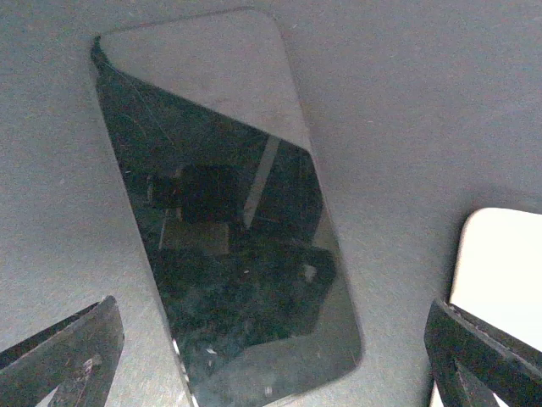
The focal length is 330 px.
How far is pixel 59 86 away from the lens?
0.376ft

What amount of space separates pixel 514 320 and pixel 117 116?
18.8 cm

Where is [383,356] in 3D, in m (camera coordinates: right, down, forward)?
(0.049, 0.066, 0.146)

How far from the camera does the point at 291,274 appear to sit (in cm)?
13.4

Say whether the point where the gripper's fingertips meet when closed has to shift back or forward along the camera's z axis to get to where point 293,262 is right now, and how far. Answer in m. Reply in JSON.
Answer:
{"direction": "forward", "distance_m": 0.038}

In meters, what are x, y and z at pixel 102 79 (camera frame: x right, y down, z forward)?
(-0.060, -0.045, 0.117)

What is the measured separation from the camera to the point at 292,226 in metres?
0.132

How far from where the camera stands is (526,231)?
14.4 cm

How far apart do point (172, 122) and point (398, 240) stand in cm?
10.5

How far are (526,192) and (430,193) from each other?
0.052 metres

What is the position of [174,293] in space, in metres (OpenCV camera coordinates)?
(-0.037, 0.033, 0.125)

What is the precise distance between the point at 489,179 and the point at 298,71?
10.1cm

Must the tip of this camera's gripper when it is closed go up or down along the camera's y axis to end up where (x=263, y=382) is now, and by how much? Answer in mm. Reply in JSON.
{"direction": "down", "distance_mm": 39}

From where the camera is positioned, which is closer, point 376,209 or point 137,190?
point 137,190

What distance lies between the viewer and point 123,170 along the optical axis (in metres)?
0.120

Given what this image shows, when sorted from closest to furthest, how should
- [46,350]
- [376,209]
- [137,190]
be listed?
[46,350] < [137,190] < [376,209]

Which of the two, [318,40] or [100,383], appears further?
[318,40]

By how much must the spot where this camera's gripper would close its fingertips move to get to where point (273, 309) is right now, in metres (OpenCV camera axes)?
(0.000, 0.008, 0.037)

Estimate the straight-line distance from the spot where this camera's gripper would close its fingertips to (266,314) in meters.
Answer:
0.038

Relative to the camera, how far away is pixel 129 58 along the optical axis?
0.118 m

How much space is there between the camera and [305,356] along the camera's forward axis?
0.455ft

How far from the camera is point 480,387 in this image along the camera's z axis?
0.078 m

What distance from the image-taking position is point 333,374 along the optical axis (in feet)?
0.466

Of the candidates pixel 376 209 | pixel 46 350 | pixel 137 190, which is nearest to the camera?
pixel 46 350

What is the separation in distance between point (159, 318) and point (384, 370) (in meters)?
0.100

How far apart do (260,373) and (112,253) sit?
7.5 cm
